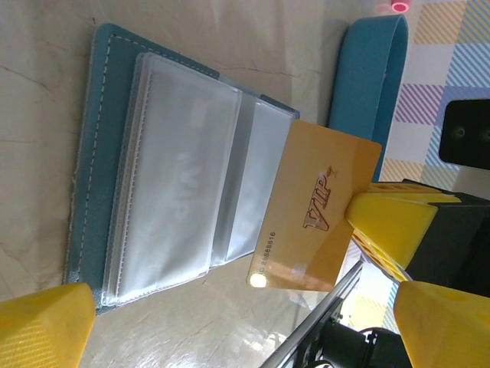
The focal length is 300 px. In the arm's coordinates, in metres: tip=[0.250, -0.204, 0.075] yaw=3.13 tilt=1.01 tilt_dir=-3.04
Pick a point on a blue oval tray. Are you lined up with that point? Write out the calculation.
Blue oval tray: pixel (376, 70)
Spot straight below the gripper: (139, 253)
Gap right in the image ~ 0.225 m
Gap up in the image ~ 0.067 m
Image right, in the arm's axes = (cos(yaw), sin(yaw)) = (cos(3.13), sin(3.13)) = (-1.000, 0.012)
Image up, in the arm's axes = (-sin(yaw), cos(yaw)) = (-0.012, -1.000)
Move = gap right * image right + gap up * image up = 0.225 * (-1.000, 0.012) + 0.067 * (-0.012, -1.000) = (-0.226, -0.064) m
Target = tip + move = (0.250, -0.204) + (-0.226, -0.064) = (0.024, -0.268) m
Distance to move = sqrt((-0.226)**2 + (-0.064)**2) = 0.235 m
Lined up (within 0.02 m)? 0.235 >= 0.02, so no
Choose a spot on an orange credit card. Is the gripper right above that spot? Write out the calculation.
Orange credit card: pixel (314, 207)
Spot straight below the gripper: (139, 253)
Gap right in the image ~ 0.073 m
Gap up in the image ~ 0.002 m
Image right, in the arm's axes = (cos(yaw), sin(yaw)) = (cos(3.13), sin(3.13)) = (-1.000, 0.012)
Image up, in the arm's axes = (-sin(yaw), cos(yaw)) = (-0.012, -1.000)
Move = gap right * image right + gap up * image up = 0.073 * (-1.000, 0.012) + 0.002 * (-0.012, -1.000) = (-0.073, -0.001) m
Target = tip + move = (0.250, -0.204) + (-0.073, -0.001) = (0.177, -0.205) m
Distance to move = sqrt((-0.073)**2 + (-0.001)**2) = 0.073 m
Lined up (within 0.02 m)? 0.073 >= 0.02, so no
